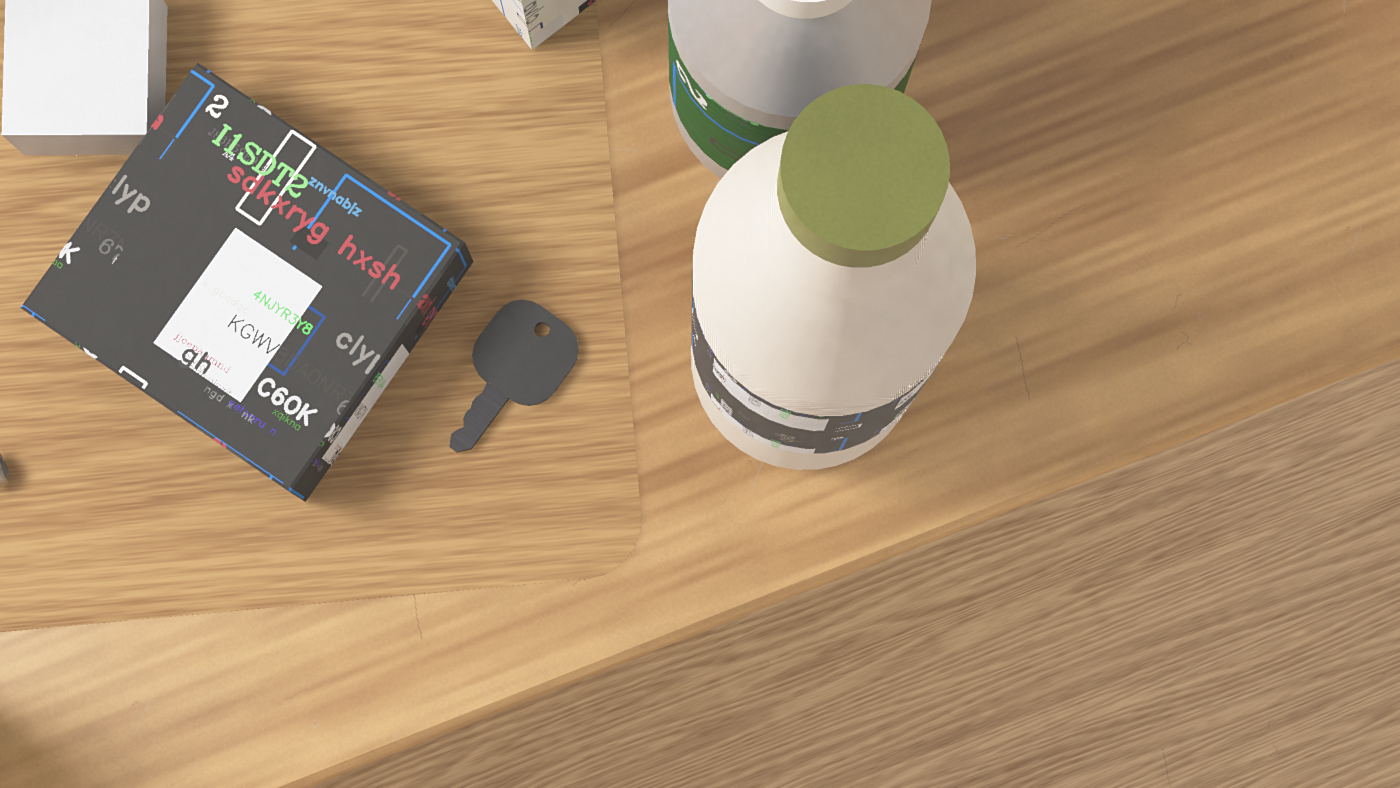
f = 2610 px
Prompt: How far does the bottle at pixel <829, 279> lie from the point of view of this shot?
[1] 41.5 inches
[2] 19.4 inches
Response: 2

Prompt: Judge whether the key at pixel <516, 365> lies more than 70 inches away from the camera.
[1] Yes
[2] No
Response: 2

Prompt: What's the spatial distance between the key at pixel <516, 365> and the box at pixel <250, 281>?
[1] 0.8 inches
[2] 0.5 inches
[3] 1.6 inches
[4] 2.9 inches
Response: 4

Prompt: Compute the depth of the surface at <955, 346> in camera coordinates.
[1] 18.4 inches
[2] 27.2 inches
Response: 2

